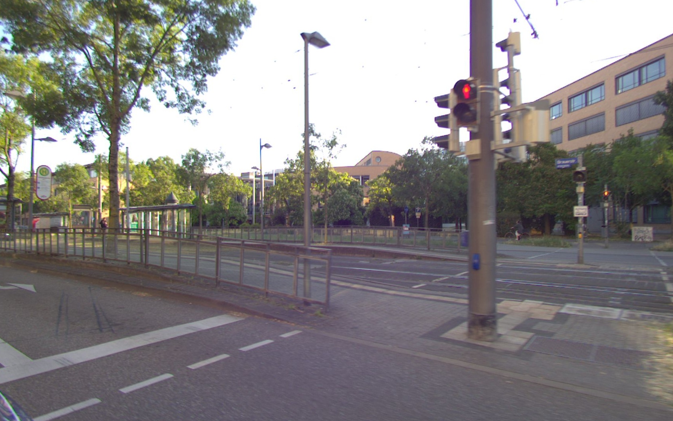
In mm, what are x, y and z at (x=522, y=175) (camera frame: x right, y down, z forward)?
(17905, -3264, 38740)

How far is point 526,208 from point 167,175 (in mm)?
42322

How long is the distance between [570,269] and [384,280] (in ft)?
20.8

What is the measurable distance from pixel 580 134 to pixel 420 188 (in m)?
31.6

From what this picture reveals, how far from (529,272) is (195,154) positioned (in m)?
22.7

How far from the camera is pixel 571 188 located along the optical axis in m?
32.3

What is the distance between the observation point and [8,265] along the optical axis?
14379 millimetres

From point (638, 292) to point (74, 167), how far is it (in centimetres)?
5057

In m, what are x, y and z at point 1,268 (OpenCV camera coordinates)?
(-12.39, 2.09, 14.54)

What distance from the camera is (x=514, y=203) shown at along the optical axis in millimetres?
35568

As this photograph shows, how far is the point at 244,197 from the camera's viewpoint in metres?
46.2

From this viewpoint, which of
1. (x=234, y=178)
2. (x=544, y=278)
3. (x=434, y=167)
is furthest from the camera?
(x=234, y=178)

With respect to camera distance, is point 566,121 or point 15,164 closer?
point 15,164

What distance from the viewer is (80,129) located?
47.0ft

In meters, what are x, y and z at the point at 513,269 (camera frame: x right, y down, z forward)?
(5.52, 1.78, 12.54)

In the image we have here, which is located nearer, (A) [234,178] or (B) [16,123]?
(B) [16,123]

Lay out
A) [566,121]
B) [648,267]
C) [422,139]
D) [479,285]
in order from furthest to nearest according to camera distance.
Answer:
[566,121] → [422,139] → [648,267] → [479,285]

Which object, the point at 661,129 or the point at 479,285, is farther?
the point at 661,129

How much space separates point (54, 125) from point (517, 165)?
33.5 metres

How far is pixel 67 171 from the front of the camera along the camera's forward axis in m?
42.8

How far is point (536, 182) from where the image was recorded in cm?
3416

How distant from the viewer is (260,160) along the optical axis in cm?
2516

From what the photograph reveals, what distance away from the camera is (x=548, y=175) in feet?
110
